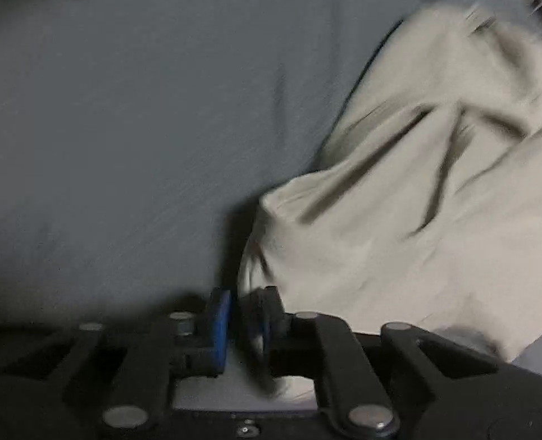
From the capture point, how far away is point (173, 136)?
7.34 inches

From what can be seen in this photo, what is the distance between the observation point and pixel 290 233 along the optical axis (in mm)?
157

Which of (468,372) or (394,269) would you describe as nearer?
(468,372)

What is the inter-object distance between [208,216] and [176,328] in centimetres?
9.3

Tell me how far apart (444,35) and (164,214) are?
232 mm

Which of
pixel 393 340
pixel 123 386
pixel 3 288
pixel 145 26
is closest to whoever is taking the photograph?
pixel 123 386

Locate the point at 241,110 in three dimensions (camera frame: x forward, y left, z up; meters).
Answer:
(0.208, 0.015, 0.055)

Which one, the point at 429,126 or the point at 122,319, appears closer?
the point at 122,319

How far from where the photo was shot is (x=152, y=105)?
0.612ft

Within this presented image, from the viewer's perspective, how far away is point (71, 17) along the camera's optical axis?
179 mm

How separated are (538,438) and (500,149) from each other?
23.7 cm

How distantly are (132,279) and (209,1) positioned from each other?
167mm

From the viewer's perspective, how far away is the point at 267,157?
0.206 metres

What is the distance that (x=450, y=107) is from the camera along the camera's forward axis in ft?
0.765

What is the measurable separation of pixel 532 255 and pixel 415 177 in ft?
0.390

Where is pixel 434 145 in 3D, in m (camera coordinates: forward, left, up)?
(0.216, -0.090, 0.040)

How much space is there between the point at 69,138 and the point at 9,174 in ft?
0.101

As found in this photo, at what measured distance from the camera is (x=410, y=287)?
18.7 cm

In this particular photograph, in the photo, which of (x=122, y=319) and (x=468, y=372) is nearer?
(x=468, y=372)

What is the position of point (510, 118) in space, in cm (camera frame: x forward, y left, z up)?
(25.3, -16.8, 6.8)

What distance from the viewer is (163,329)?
0.091m

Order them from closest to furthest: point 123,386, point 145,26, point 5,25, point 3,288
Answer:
point 123,386 → point 3,288 → point 5,25 → point 145,26

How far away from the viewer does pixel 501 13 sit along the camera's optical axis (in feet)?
1.379
